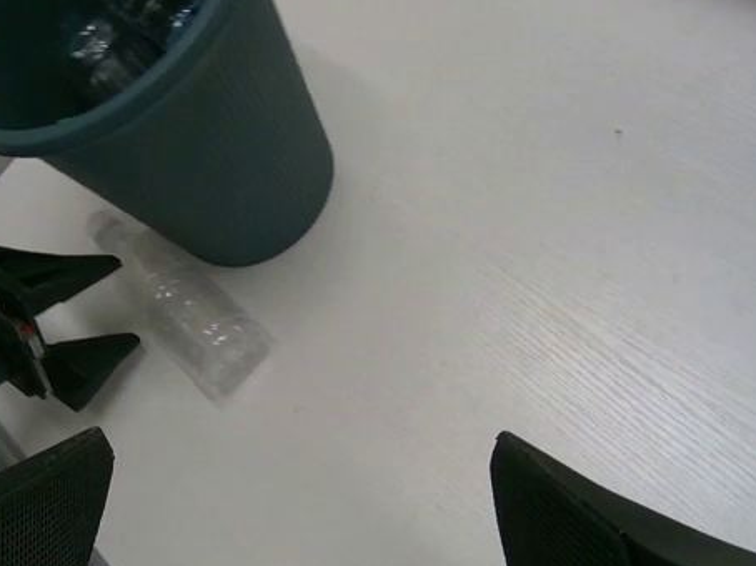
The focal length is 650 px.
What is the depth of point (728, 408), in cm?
42.5
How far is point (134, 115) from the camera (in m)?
0.34
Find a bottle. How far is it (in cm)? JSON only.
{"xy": [202, 327], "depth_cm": 57.2}
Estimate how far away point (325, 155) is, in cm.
54.7
